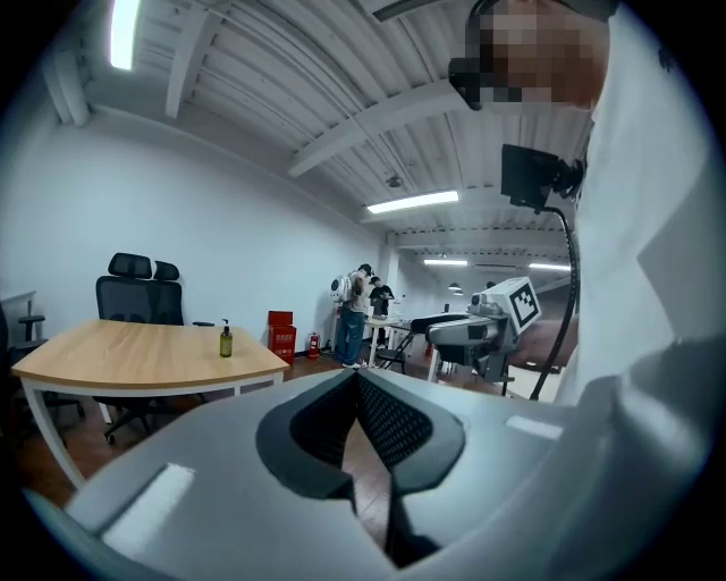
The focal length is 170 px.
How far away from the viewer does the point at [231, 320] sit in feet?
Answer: 4.8 ft
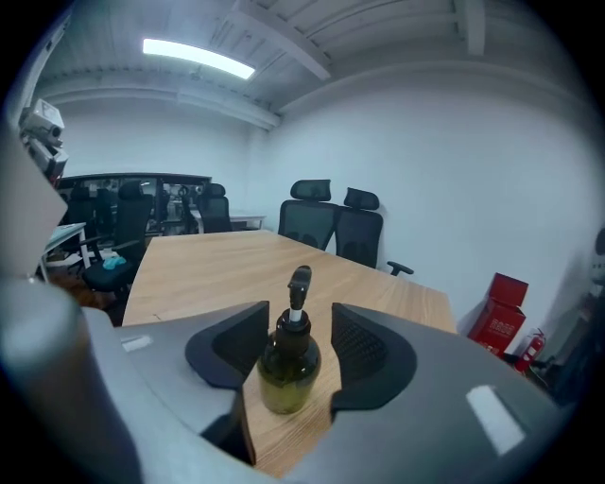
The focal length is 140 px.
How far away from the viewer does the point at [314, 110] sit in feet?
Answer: 4.3 ft
